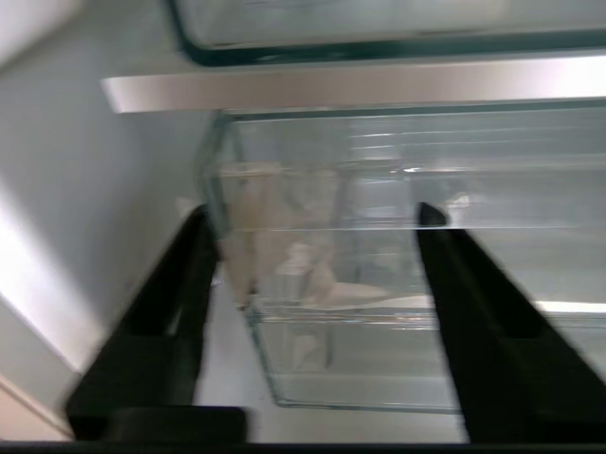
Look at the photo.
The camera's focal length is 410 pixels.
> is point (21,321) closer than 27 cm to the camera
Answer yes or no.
yes
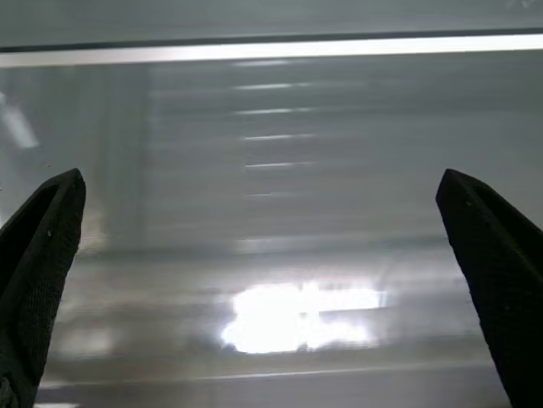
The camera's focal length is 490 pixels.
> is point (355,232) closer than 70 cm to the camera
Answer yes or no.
yes
